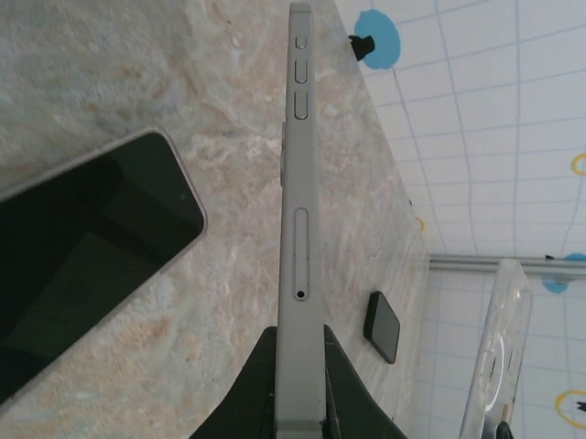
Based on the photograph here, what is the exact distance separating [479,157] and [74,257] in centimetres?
62.9

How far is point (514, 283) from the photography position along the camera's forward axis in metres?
0.25

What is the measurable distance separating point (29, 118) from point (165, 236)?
84 mm

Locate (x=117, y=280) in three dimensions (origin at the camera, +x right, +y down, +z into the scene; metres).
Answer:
(-0.088, 0.030, 0.180)

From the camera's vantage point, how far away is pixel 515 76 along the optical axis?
1.552ft

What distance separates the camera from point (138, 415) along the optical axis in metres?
0.20

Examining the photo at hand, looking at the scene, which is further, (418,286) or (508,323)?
(418,286)

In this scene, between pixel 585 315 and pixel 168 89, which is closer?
pixel 168 89

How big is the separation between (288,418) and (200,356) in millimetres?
198

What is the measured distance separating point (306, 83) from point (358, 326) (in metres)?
0.43

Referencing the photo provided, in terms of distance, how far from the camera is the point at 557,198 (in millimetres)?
646

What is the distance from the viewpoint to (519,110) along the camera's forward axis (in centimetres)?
51.5

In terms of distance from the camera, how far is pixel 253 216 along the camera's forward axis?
29.5cm

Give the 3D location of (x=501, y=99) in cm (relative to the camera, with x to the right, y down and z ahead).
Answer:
(29.9, -17.4, 50.7)

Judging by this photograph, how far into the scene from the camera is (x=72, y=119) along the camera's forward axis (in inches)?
6.87

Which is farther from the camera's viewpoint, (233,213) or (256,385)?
(233,213)

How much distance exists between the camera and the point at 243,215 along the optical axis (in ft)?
0.93
